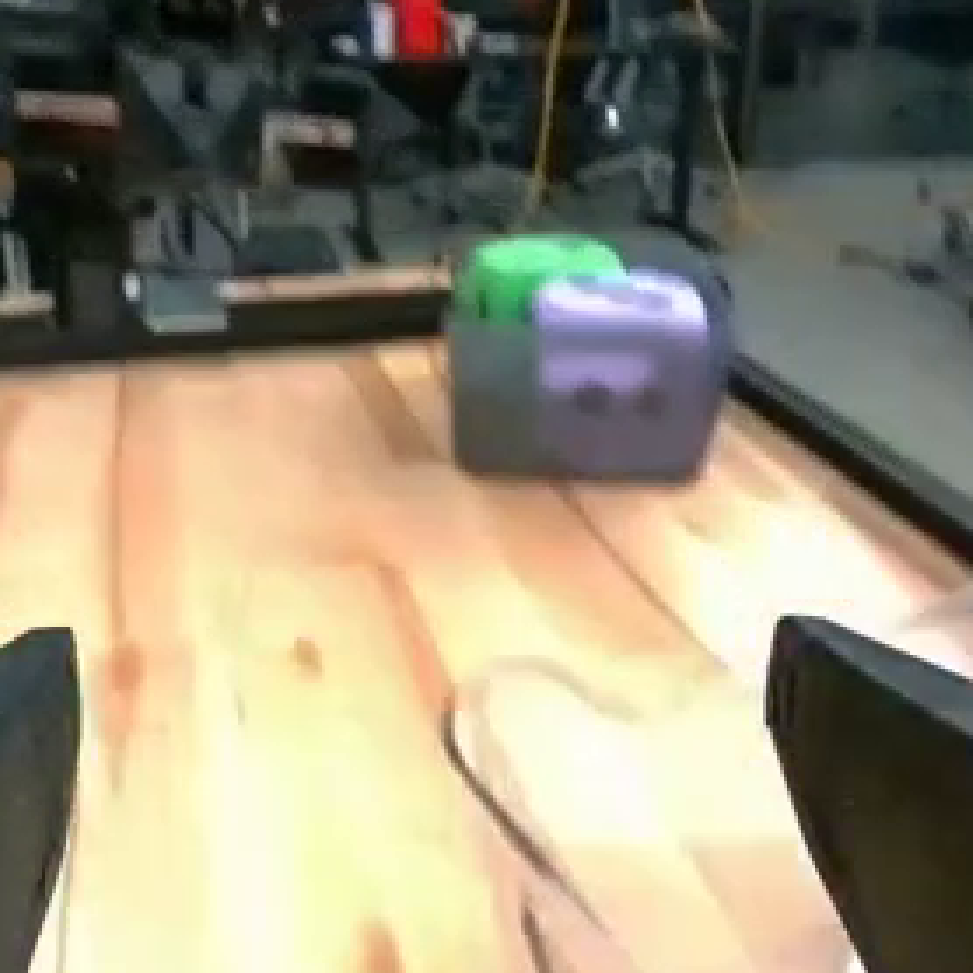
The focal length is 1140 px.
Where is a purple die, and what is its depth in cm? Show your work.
Location: (624, 337)
Edge pixels: (628, 274), (628, 477)
Size in pixels = 477 - 274 = 203 px
Physical size ~ 10.0 cm
Depth = focal length * physical size / size in pixels = 1140 * 10.0 / 203 = 56.2 cm
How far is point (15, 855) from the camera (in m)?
0.089
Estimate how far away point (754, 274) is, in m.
3.973
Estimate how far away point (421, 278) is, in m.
0.825
